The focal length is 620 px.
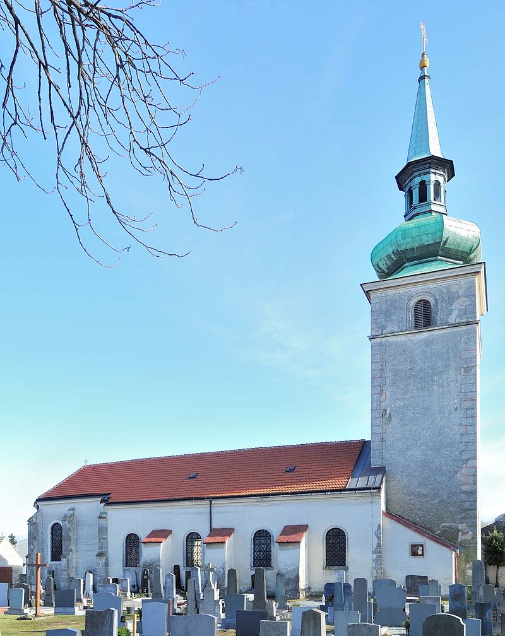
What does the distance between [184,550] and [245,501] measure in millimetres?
3257

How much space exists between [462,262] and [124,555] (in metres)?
18.2

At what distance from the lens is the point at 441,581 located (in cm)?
2012

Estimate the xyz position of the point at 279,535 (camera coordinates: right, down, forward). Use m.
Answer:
(0.98, 7.77, 22.30)

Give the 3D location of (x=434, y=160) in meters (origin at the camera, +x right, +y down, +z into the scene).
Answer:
(7.83, -6.78, 26.84)

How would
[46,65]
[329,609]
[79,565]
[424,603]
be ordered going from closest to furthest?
[46,65] → [424,603] → [329,609] → [79,565]

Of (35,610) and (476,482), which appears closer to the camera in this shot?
(35,610)

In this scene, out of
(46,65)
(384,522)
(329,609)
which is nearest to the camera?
(46,65)

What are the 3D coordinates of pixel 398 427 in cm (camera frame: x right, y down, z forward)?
(548, 413, 2352)

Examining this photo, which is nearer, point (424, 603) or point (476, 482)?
point (424, 603)

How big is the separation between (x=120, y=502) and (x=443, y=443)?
43.7 ft

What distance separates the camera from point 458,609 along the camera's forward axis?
1395 cm

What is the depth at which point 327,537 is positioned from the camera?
22.2 meters

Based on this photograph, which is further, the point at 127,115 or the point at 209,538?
the point at 209,538

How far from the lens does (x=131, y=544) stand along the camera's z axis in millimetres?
25562

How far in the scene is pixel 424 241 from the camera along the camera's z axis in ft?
82.4

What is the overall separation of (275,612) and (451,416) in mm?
10427

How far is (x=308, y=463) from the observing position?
24.8 metres

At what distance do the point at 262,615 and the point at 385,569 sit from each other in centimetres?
1128

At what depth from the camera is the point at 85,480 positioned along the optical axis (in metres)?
29.4

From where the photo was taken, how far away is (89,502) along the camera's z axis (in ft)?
89.9

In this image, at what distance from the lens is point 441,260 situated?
25.2 meters

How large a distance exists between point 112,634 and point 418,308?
18924mm
